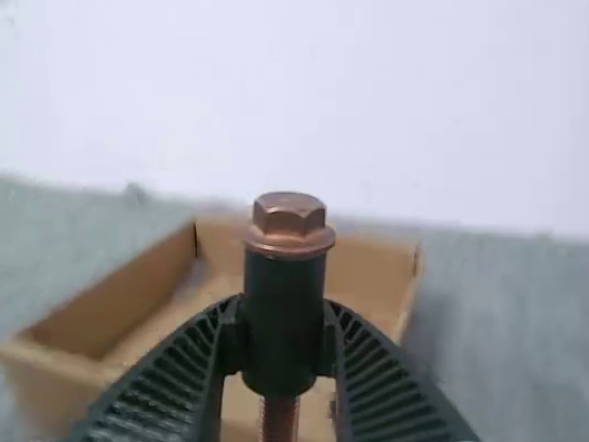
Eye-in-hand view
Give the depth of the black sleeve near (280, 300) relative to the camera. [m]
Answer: 0.100 m.
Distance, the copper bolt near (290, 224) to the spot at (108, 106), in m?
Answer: 0.465 m.
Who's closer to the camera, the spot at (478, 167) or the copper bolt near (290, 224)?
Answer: The copper bolt near (290, 224).
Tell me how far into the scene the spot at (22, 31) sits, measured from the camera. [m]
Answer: 0.520 m.
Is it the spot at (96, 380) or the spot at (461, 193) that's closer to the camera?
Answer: The spot at (96, 380).
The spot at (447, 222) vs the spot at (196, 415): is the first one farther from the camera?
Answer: Yes.
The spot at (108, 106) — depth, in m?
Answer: 0.511 m.
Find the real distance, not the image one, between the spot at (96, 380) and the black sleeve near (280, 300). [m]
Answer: 0.123 m.
